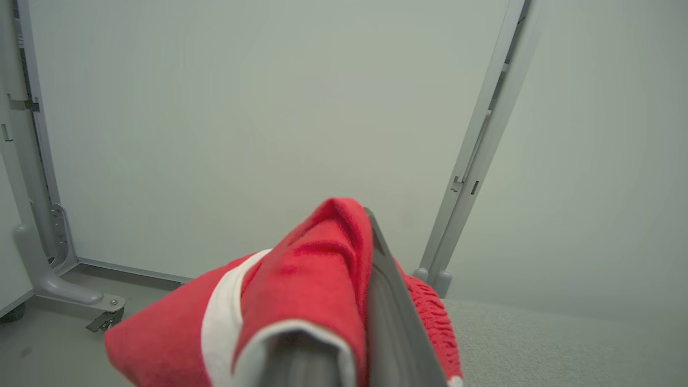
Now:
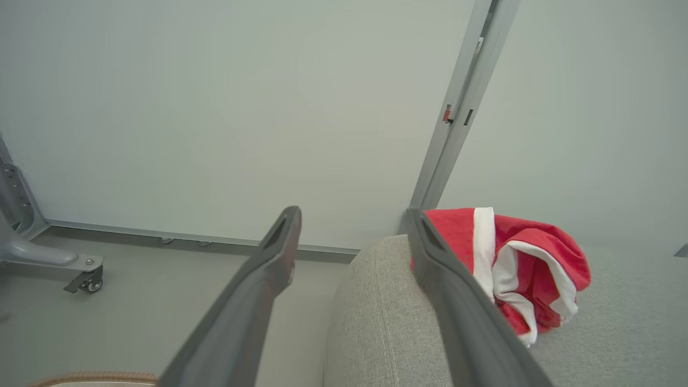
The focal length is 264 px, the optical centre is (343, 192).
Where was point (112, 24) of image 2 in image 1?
[171, 98]
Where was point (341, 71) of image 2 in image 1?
[360, 144]
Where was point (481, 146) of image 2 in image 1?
[488, 213]
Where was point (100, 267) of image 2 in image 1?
[122, 309]
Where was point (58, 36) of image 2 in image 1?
[124, 103]
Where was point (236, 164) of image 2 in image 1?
[260, 219]
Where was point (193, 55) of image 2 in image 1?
[235, 126]
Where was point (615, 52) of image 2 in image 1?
[609, 135]
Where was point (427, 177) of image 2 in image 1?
[436, 240]
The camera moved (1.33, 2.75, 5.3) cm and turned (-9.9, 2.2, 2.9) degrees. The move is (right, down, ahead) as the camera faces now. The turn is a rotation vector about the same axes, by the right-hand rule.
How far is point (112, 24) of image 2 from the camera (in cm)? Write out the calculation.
In image 1: (171, 98)
Lens distortion: too large to triangulate
Estimated depth ≈ 44.9 cm
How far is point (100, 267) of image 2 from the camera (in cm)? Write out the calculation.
In image 1: (122, 309)
Lens distortion: too large to triangulate
Estimated depth ≈ 58.4 cm
